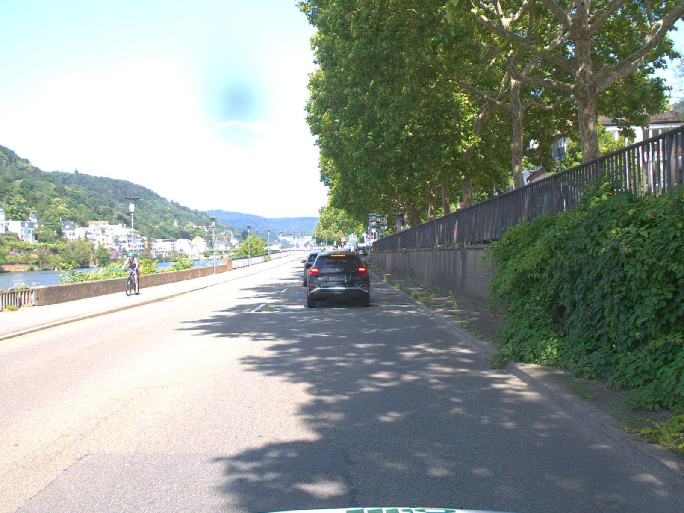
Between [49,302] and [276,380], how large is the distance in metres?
17.7

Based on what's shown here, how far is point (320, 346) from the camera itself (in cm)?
1143

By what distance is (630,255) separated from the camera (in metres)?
6.85

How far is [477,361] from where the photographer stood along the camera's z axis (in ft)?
31.4

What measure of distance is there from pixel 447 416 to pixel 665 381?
195 cm

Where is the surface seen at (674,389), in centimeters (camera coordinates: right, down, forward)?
(284, 108, 582)

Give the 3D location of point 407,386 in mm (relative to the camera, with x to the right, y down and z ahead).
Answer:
(764, 1443, 8040)

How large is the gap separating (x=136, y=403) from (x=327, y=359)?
11.2 feet

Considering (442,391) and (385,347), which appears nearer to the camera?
(442,391)

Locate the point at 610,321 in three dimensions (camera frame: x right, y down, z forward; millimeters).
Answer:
(2989, 688, 7591)

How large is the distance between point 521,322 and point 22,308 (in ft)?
55.9

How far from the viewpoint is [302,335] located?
13.1 meters

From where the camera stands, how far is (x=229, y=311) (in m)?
19.3

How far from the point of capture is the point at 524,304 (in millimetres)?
10415

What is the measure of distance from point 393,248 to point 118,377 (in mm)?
36777

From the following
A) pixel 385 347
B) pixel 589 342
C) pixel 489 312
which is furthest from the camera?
pixel 489 312

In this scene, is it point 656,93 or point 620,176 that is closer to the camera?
point 620,176

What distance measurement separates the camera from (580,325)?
8.62 metres

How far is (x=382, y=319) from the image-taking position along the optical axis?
15.6m

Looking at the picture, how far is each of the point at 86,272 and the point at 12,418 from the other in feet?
92.3

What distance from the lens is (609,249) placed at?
7.25 meters

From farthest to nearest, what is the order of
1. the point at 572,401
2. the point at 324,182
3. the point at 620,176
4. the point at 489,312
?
the point at 324,182 → the point at 489,312 → the point at 620,176 → the point at 572,401

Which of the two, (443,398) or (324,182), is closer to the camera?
(443,398)
